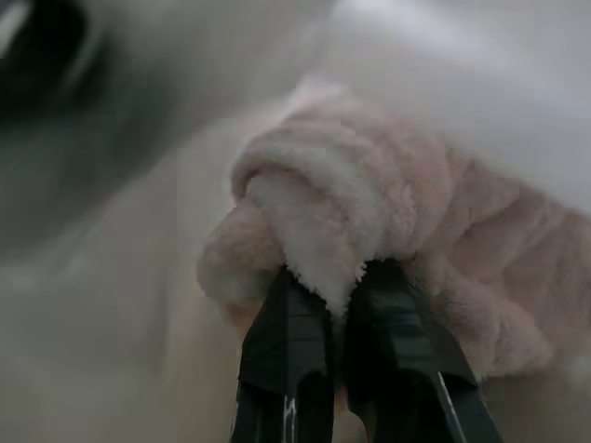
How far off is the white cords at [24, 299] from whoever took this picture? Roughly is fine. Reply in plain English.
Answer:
I can't find the white cords in this picture.
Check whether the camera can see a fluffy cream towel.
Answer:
Yes.
